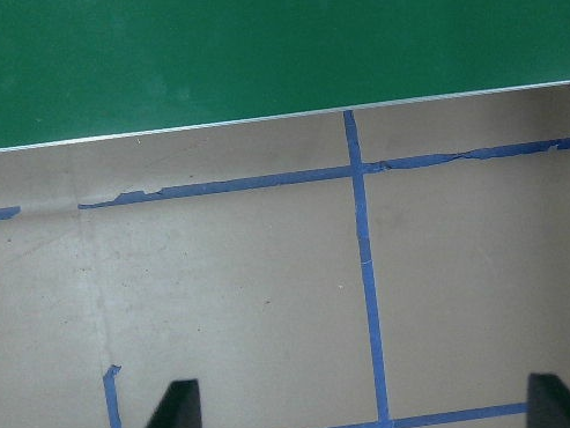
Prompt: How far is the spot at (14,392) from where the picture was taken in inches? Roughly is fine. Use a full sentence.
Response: From the look of it, the spot at (14,392) is 20 inches from the camera.

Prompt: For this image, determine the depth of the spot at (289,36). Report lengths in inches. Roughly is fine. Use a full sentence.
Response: The spot at (289,36) has a depth from the camera of 16 inches.

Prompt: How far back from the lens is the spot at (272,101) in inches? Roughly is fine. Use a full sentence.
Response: The spot at (272,101) lies at roughly 16 inches from the camera.

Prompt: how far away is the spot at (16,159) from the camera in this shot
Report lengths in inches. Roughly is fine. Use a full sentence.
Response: The spot at (16,159) is at a depth of 19 inches.

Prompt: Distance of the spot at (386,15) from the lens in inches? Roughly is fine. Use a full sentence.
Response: From where the picture was taken, the spot at (386,15) is about 15 inches away.

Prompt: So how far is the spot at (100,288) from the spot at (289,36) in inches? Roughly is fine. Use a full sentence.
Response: The straight-line distance between the spot at (100,288) and the spot at (289,36) is 11 inches.

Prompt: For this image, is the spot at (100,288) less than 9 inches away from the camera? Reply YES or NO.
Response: NO

